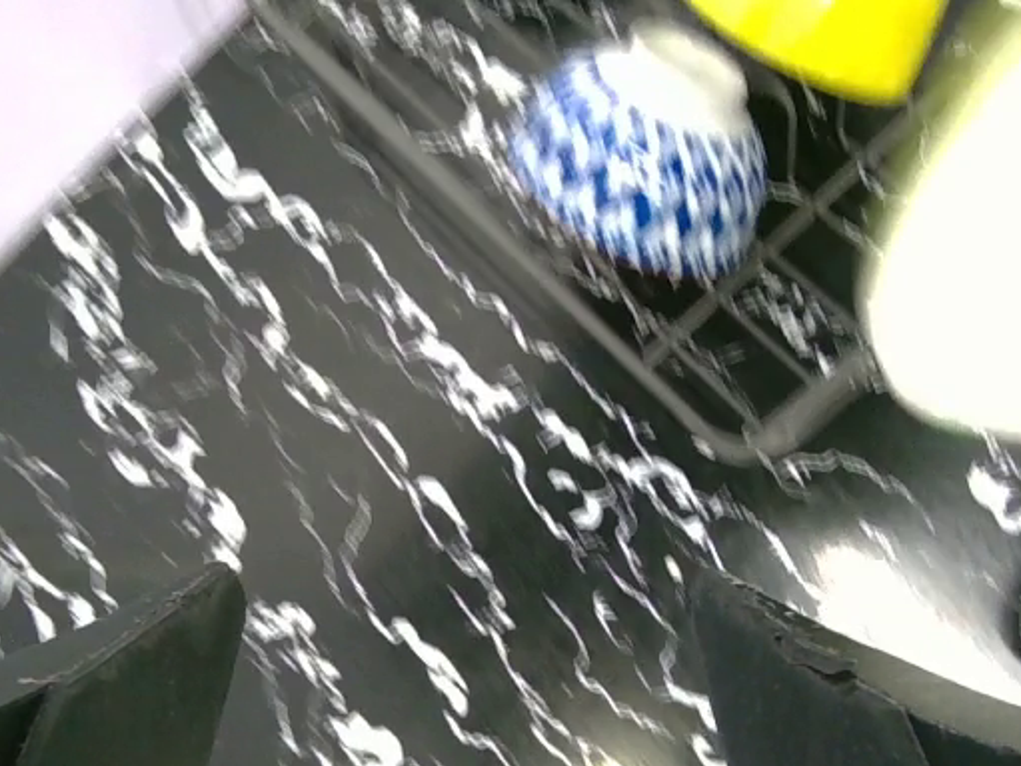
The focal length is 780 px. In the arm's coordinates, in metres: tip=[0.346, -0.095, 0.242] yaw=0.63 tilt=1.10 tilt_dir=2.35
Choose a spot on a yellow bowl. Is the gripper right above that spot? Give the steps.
Yellow bowl: at (850, 49)
Where the gripper would land: (608, 630)
Offset right in the image ≈ 0.109 m
Offset up in the image ≈ 0.219 m
Image right, in the arm's axes = (cos(yaw), sin(yaw)) = (cos(0.63), sin(0.63)) = (0.808, 0.589)
Image up, in the arm's axes = (-sin(yaw), cos(yaw)) = (-0.589, 0.808)
Move = offset right × image right + offset up × image up = 0.109 × (0.808, 0.589) + 0.219 × (-0.589, 0.808) = (-0.041, 0.241) m
Goal = tip + move = (0.346, -0.095) + (-0.041, 0.241) = (0.305, 0.146) m
Length of the move = √((-0.041)² + 0.241²) = 0.244 m
Lined up (within 0.02 m)? 0.244 ≥ 0.02, so no
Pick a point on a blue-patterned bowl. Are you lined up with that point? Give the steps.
Blue-patterned bowl: at (638, 149)
Where the gripper would land: (608, 630)
Offset right in the image ≈ 0.028 m
Offset up in the image ≈ 0.174 m
Image right, in the arm's axes = (cos(yaw), sin(yaw)) = (cos(0.63), sin(0.63)) = (0.808, 0.589)
Image up, in the arm's axes = (-sin(yaw), cos(yaw)) = (-0.589, 0.808)
Move = offset right × image right + offset up × image up = 0.028 × (0.808, 0.589) + 0.174 × (-0.589, 0.808) = (-0.080, 0.157) m
Goal = tip + move = (0.346, -0.095) + (-0.080, 0.157) = (0.266, 0.062) m
Length of the move = √((-0.080)² + 0.157²) = 0.176 m
Lined up (within 0.02 m)? 0.176 ≥ 0.02, so no
